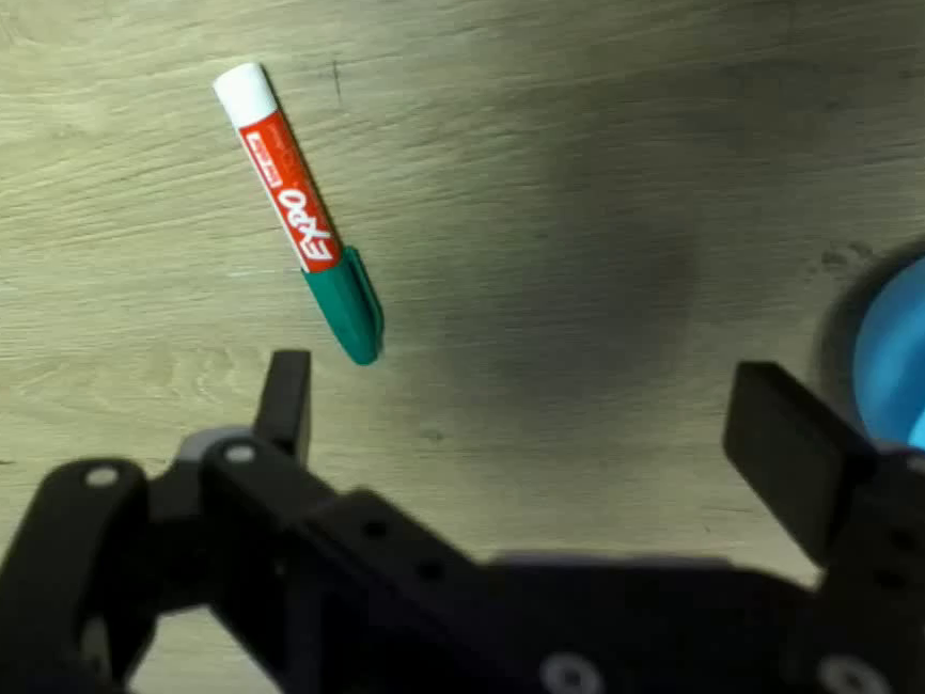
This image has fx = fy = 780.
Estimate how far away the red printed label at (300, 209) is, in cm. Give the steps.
True span ≈ 6.5 cm
Edges: (259, 122), (329, 268)
Apparent span = √((329 - 259)² + (268 - 122)²) = 162 px
Distance = focal length · true span / apparent span = 780 · 6.5 / 162 = 31.3 cm
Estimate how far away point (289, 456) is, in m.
0.127
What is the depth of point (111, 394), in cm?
38.1
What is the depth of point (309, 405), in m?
0.147
